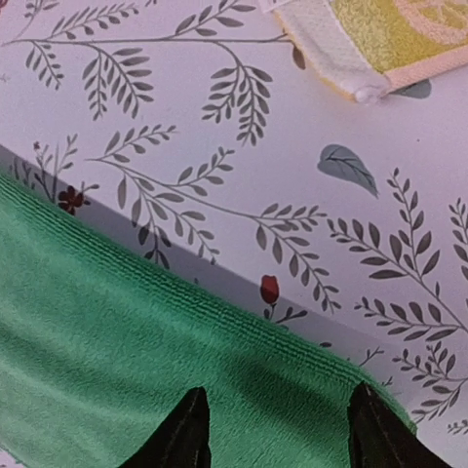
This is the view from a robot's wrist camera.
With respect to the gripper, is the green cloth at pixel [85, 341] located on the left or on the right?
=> I'd say left.
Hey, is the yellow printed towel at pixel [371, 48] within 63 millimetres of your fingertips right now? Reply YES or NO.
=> NO
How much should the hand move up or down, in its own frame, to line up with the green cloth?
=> Just 3 millimetres up.
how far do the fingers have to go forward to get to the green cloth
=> Close to 18 millimetres.
